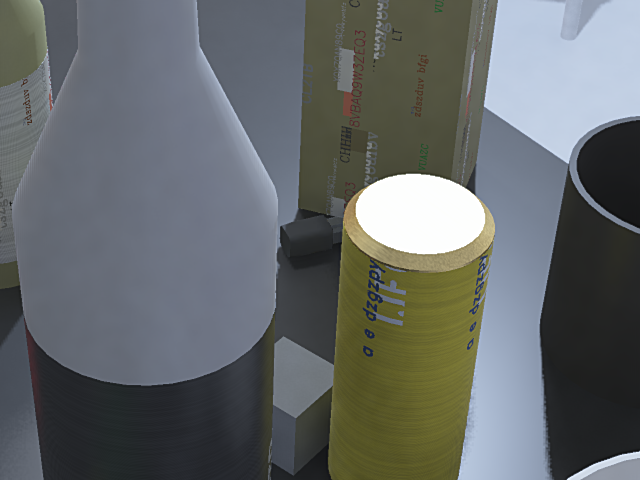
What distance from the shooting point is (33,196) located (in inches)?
15.41

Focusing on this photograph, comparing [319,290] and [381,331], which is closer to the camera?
[381,331]

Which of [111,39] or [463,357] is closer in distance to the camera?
[111,39]

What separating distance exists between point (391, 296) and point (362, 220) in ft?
0.092

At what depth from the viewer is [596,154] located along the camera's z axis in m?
0.626

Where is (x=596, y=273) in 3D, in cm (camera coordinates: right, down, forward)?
(11.4, 1.4, 58.8)

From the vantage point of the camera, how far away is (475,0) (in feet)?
2.046

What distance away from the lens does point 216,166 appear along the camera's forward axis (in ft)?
1.258

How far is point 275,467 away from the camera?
0.582 m

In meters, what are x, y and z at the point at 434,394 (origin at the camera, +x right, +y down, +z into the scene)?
(0.042, 0.056, 0.519)

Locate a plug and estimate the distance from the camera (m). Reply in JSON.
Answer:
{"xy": [311, 235], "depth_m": 0.680}

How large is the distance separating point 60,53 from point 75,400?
440 millimetres

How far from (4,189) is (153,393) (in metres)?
0.247

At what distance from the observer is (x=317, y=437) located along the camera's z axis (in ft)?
1.910

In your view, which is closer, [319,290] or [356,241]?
[356,241]

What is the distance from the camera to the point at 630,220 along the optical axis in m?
0.662

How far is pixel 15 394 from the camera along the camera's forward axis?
60.8cm

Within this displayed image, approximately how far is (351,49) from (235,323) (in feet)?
0.889
